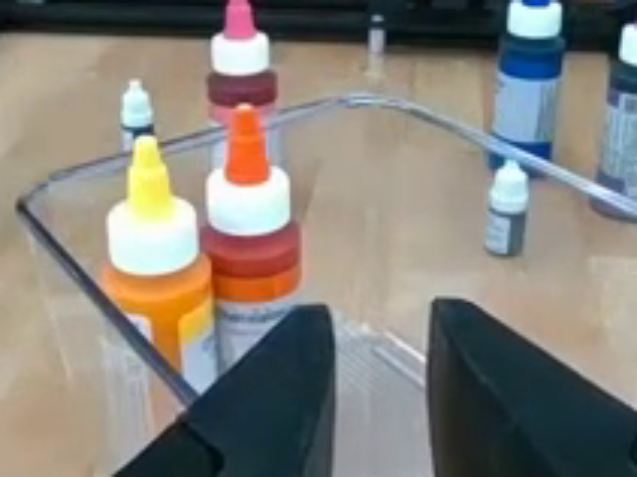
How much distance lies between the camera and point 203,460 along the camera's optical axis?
6.9cm

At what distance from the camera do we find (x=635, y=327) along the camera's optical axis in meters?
0.421

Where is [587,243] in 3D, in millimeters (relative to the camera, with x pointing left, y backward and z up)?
(-132, -483, -2)

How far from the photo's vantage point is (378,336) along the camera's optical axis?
410 mm

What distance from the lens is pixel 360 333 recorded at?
41.3 centimetres

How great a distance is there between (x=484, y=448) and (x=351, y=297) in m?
0.358

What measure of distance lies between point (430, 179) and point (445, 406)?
17.87 inches

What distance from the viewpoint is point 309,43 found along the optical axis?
752 mm

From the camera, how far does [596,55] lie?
0.721 m

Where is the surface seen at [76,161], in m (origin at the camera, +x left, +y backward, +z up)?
(0.140, -0.561, 0.045)

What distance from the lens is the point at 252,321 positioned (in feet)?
1.078

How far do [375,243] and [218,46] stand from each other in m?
0.122

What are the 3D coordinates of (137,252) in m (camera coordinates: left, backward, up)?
(0.056, -0.300, -0.004)

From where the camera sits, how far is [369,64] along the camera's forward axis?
0.708 m

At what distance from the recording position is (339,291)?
0.446m

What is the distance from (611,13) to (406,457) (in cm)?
51.0
